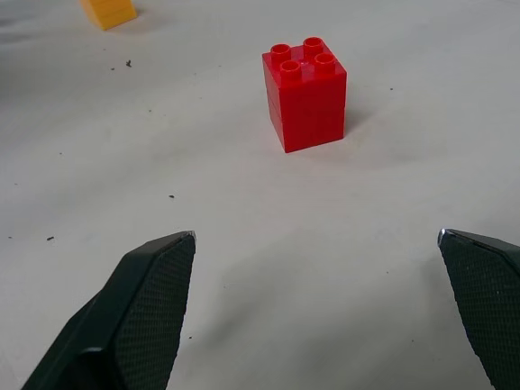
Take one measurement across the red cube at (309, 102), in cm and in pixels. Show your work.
Actual size ≈ 4.7 cm
Endpoints: (297, 45), (319, 144)
Apparent size = √((319 − 297)² + (144 − 45)²) = 101 px
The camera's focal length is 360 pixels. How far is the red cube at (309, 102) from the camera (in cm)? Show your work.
Depth = focal length × actual size ÷ apparent size = 360 × 4.7 ÷ 101 = 16.8 cm
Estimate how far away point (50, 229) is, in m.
0.150
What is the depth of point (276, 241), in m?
0.134
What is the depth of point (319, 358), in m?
0.105
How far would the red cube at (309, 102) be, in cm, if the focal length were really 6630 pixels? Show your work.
Depth = focal length × actual size ÷ apparent size = 6630 × 4.7 ÷ 101 = 308.5 cm
